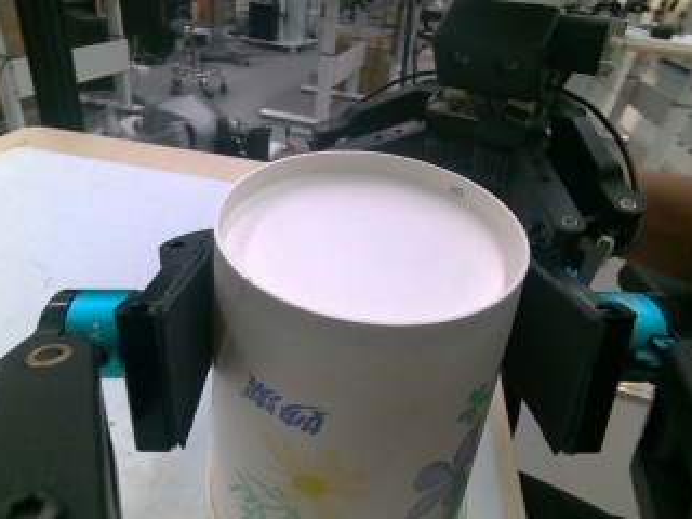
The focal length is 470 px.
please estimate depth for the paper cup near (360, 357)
roughly 2.8 inches

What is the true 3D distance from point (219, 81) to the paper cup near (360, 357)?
roughly 135.4 inches

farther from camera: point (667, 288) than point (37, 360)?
yes

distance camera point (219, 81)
roughly 124.3 inches

